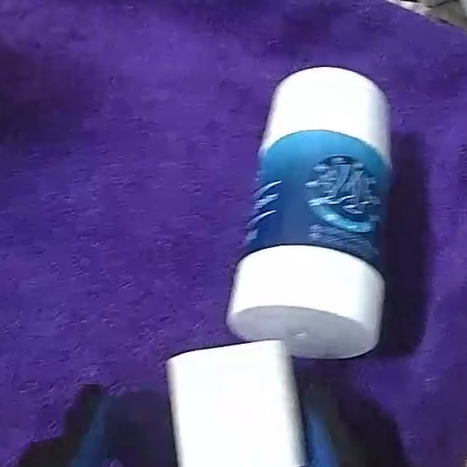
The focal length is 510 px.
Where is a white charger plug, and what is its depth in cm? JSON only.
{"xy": [237, 423], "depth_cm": 10.0}
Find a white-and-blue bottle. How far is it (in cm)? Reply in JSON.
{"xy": [318, 211], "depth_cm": 11.2}
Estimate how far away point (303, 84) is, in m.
0.134
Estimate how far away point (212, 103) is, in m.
0.172
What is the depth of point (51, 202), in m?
0.157
